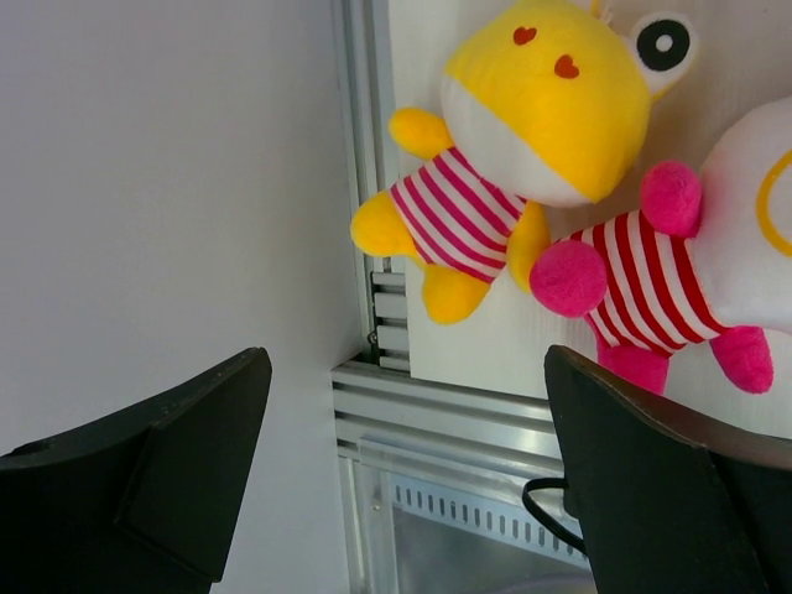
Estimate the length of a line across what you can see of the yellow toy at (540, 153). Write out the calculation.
True span ≈ 10.6 cm
Endpoints: (445, 72), (596, 201)
Apparent span = √((596 − 445)² + (201 − 72)²) = 199 px
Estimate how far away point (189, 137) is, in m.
0.305
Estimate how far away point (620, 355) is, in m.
0.265
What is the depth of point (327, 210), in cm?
42.7
